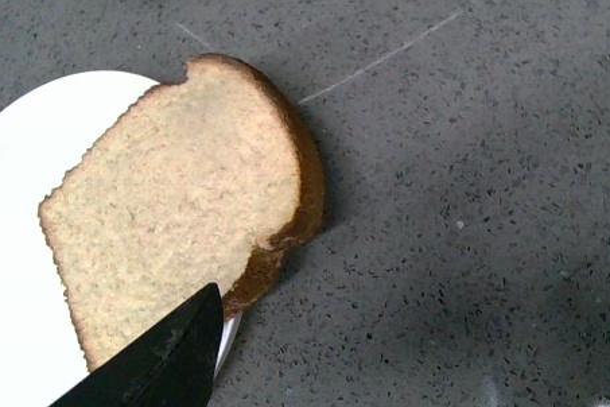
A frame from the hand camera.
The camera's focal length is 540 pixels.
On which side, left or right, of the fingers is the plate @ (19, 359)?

Left.

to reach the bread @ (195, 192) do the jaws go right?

No.

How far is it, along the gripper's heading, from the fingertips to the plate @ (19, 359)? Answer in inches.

Roughly 3.6 inches.

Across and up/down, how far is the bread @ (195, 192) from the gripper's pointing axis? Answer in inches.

Left 3.2 inches and down 1.5 inches.

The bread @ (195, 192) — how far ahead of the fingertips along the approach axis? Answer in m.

Roughly 0.101 meters.

